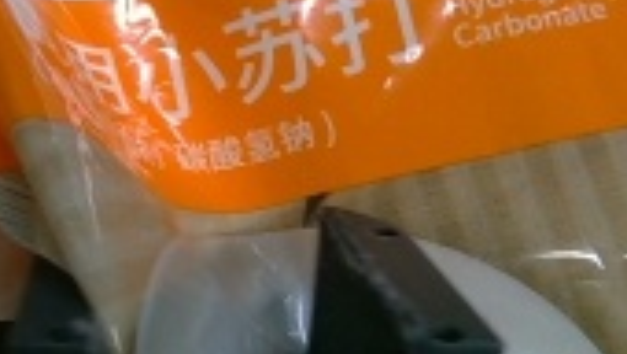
measured distance the bag @ [326, 23] to the spot at pixel [448, 16]	18 millimetres
the spot at pixel [68, 27] → the spot at pixel [348, 5] length	43 millimetres
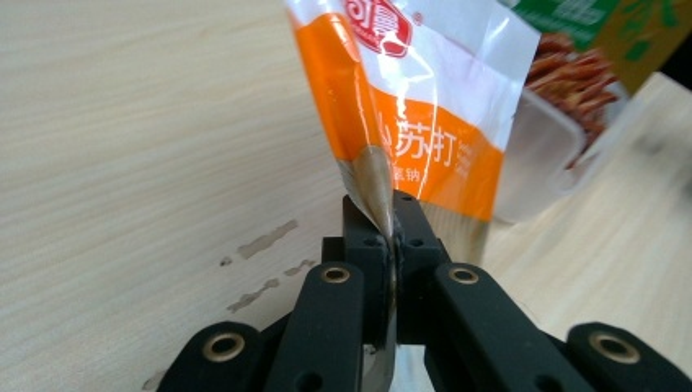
measured distance the spot at pixel [119, 95] to the spot at pixel [596, 46]	318 millimetres
the spot at pixel [165, 100] → the spot at pixel [12, 110] length	84 millimetres
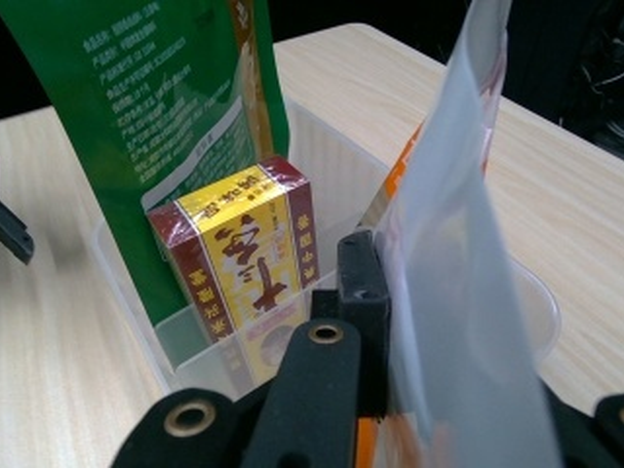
measured distance the green pouch @ [160, 96] to the yellow-and-red box @ [244, 242]	57 millimetres
the spot at pixel [527, 36] → the spot at pixel [597, 266] length	1157 millimetres
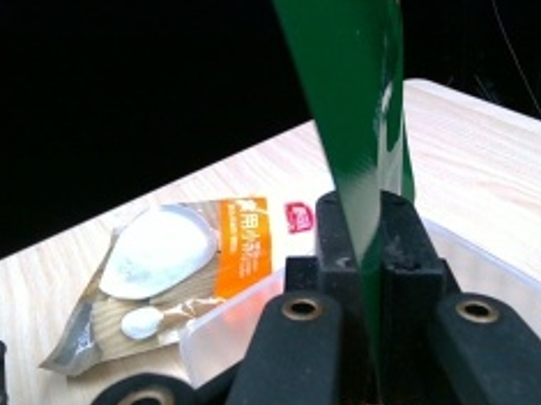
measured distance the orange-and-white food packet @ [162, 265] to the spot at pixel [275, 150]	192 millimetres
the spot at pixel [475, 47] → the spot at pixel [424, 274] length	1426 millimetres
